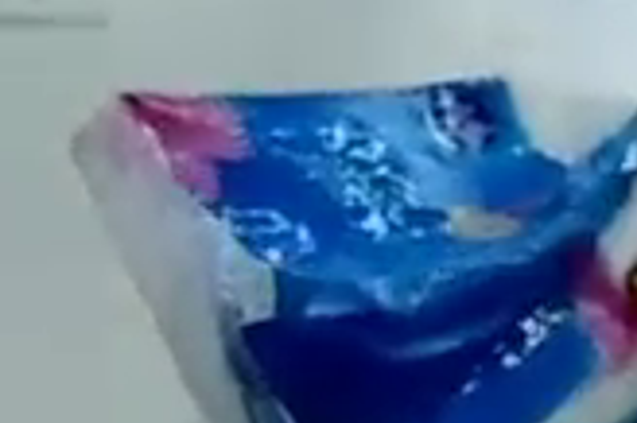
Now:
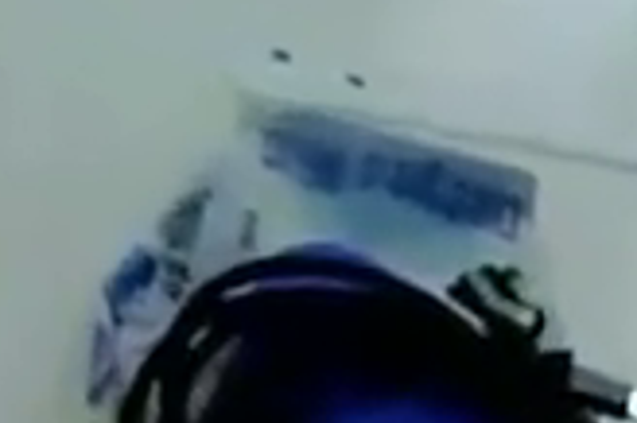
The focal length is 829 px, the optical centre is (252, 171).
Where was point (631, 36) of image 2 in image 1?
out of view
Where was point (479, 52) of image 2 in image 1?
out of view
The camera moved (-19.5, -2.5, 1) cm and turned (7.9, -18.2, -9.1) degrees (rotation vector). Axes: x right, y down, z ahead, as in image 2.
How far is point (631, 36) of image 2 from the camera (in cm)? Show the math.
Match in image 1: out of view, so can't triangulate
Depth by eye ≈ 56.7 cm
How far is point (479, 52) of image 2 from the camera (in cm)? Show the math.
Match in image 1: out of view, so can't triangulate
Depth by eye ≈ 42.9 cm
